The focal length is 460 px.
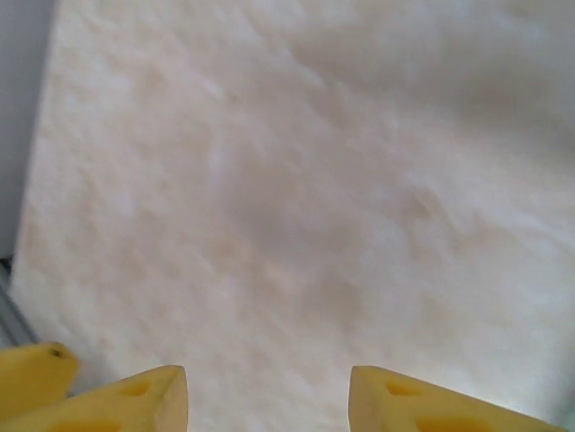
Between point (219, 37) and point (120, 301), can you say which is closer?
point (219, 37)

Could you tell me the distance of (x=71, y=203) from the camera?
378 millimetres

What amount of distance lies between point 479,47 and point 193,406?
248 millimetres

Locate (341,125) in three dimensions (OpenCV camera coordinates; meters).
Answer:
(0.025, -0.041, 0.213)

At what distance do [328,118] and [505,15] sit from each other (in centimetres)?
8.1

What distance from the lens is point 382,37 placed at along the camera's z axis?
7.84 inches

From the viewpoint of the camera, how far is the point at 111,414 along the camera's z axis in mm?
70

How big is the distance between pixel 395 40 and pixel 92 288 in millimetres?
290

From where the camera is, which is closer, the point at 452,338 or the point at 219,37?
the point at 452,338

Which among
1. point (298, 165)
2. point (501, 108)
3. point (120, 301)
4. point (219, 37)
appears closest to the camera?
point (501, 108)

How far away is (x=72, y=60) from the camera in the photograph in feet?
1.23

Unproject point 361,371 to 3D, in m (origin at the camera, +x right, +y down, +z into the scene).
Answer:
(0.014, 0.029, 0.087)

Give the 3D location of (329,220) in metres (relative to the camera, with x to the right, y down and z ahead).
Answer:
(0.020, 0.002, 0.219)

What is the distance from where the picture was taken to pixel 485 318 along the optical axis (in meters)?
0.18

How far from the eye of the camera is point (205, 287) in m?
0.28

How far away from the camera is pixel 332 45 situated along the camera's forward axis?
0.21 metres

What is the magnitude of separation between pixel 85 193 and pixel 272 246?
0.656 ft

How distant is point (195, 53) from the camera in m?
0.28

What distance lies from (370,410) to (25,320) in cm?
46.5

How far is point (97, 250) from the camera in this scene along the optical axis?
0.35 meters

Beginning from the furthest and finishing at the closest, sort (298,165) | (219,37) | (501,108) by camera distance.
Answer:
(219,37)
(298,165)
(501,108)

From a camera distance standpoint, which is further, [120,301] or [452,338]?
[120,301]

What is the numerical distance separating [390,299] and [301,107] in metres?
0.10
